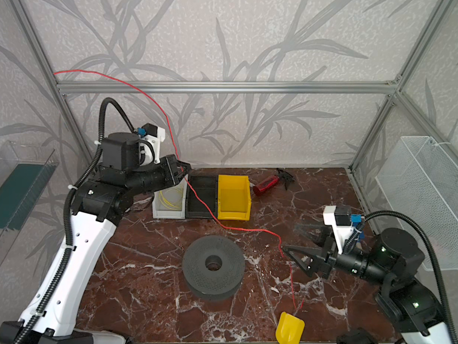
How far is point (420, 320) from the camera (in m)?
0.454
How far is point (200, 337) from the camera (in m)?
0.799
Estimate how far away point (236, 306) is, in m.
0.853
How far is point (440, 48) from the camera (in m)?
0.809
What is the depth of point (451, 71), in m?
0.782
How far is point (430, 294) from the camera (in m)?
0.477
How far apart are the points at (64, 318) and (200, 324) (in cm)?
50.8
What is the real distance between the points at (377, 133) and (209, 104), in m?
0.684
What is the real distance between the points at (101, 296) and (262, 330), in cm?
51.3
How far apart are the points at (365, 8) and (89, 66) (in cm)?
88.2
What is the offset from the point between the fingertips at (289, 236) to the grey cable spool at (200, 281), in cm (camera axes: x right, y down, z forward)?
-20.8, 17.3, 22.2
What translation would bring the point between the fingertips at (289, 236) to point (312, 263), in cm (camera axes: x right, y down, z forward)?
2.8, 4.4, -6.2
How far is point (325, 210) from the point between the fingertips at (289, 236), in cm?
11.4
